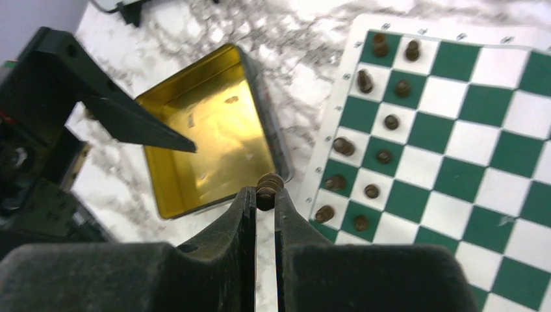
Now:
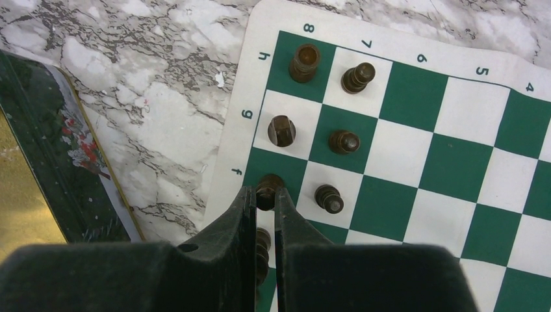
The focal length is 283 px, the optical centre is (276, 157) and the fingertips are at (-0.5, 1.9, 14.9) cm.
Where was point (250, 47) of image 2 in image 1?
[351, 40]
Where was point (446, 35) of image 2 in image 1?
[481, 20]
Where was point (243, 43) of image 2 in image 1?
[347, 39]
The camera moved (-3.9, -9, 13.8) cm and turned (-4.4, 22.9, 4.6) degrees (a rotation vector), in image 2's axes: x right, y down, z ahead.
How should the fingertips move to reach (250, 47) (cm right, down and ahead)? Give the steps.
Same point in image 1: (351, 40)
Lens distortion: small
Without the rotation = (351, 40) rotated by (4.4, -22.9, -4.6) degrees = (226, 15)
Shift in y = 15 − 47 = -32 px
Pixels from centre = 15 − 157 = -142 px
Depth = (focal length × move down − pixels from centre × move ahead) ÷ shift = (283 × (-9) − (-142) × 13.8) ÷ (-32) = (-2547 − (-1959.6)) ÷ (-32) = -587.4 ÷ (-32) = 18.4 cm
Right of the camera = (x − centre x) × depth ÷ focal length = (250 − 276) × 18.4 ÷ 283 = -1.7 cm
Down from the camera = (y − centre y) × depth ÷ focal length = (47 − 157) × 18.4 ÷ 283 = -7.2 cm
Offset = (right, down, depth) − fingertips = (-1.7, -7.2, 18.4) − (-0.5, 1.9, 14.9) = (-1.2, -9.1, 3.5) cm
Would the fingertips close on that exact spot? no
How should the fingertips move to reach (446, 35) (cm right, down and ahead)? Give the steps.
Same point in image 1: (481, 20)
Lens distortion: small
Without the rotation = (481, 20) rotated by (4.4, -22.9, -4.6) degrees = (336, 8)
Shift in x = 336 − 446 = -110 px
Pixels from centre = 336 − 276 = 60 px
Depth = (focal length × move right − pixels from centre × move ahead) ÷ shift = (283 × (-3.9) − 60 × 13.8) ÷ (-110) = (-1103.7 − 828) ÷ (-110) = -1931.7 ÷ (-110) = 17.6 cm
Right of the camera ≈ 10.7 cm
Down from the camera ≈ -7.7 cm
Offset = (right, down, depth) − fingertips = (10.7, -7.7, 17.6) − (-0.5, 1.9, 14.9) = (11.2, -9.6, 2.7) cm
Would the fingertips close on that exact spot? no
